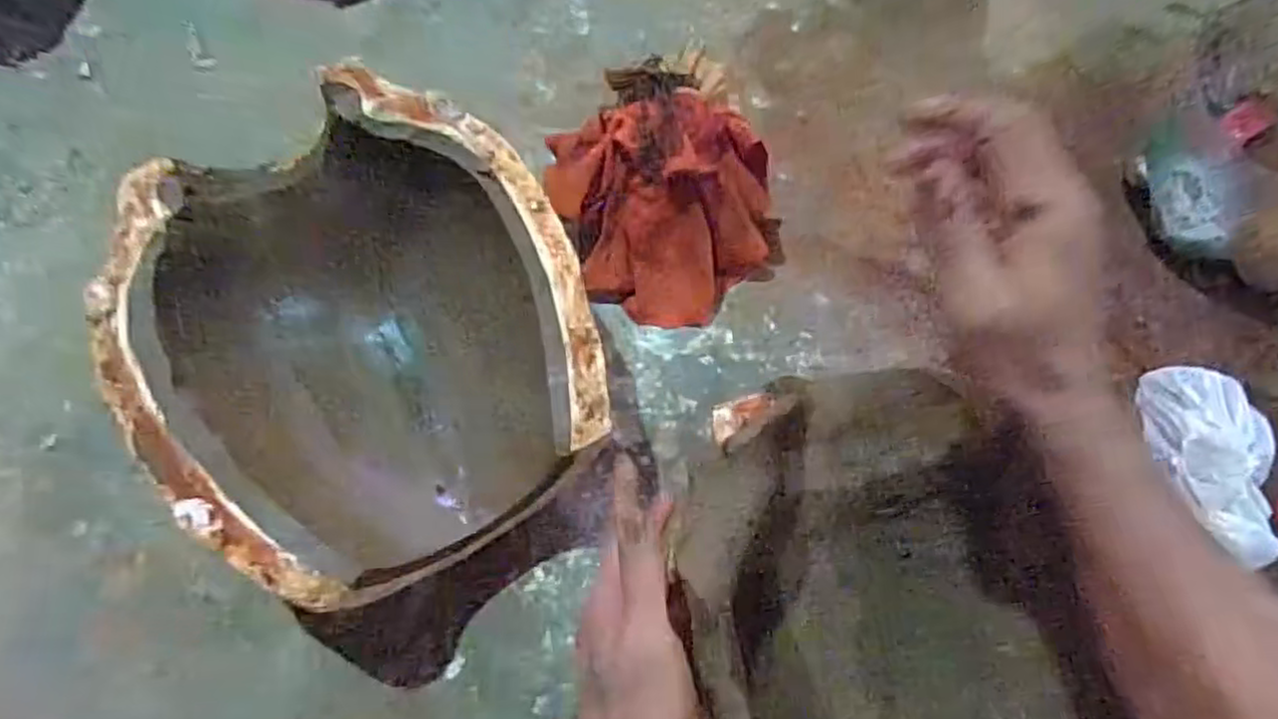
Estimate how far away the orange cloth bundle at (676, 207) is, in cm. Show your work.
Opposite edges: (659, 57), (659, 328)
Actual size ≈ 23.1 cm
Size in pixels = 328 - 57 = 271 px
Focal length ≈ 730 px
Distance from the camera = focal length × actual size / size in pixels = 730 × 23.1 / 271 = 62.2 cm
